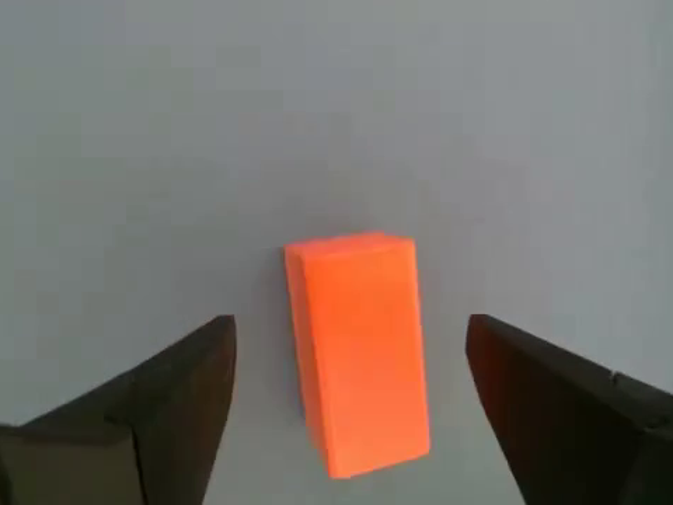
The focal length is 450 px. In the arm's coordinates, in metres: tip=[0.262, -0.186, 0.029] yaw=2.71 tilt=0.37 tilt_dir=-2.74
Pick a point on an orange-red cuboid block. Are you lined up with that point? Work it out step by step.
Orange-red cuboid block: pixel (358, 349)
Spot straight below the gripper: (344, 325)
Gap right in the picture ≈ 0.004 m
Gap up in the picture ≈ -0.007 m
Picture right, in the arm's axes = (cos(yaw), sin(yaw)) = (cos(2.71), sin(2.71)) = (-0.908, 0.418)
Picture up, in the arm's axes = (-sin(yaw), cos(yaw)) = (-0.418, -0.908)
Move = gap right * picture right + gap up * picture up = 0.004 * (-0.908, 0.418) + (-0.007) * (-0.418, -0.908) = (-0.001, 0.008) m
Target = tip + move = (0.262, -0.186) + (-0.001, 0.008) = (0.261, -0.178) m
Distance to move = sqrt((-0.001)^2 + 0.008^2) = 0.008 m
Lined up (within 0.02 m)? 0.008 < 0.02, so yes
